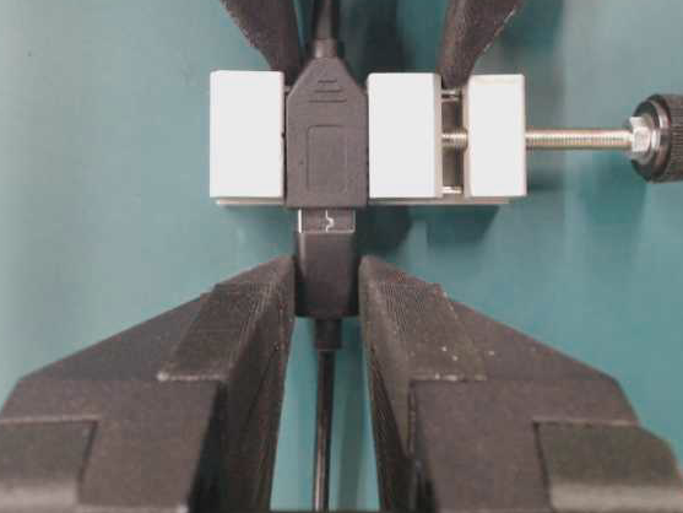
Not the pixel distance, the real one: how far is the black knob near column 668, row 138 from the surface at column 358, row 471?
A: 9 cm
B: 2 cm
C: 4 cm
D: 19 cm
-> A
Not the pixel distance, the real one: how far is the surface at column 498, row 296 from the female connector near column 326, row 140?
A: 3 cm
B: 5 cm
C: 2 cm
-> B
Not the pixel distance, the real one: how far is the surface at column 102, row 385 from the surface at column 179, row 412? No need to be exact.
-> 1 cm.
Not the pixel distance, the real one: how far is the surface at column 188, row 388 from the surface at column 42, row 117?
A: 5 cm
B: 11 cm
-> B
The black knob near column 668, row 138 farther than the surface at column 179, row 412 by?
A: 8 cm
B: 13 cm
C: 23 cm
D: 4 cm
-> A
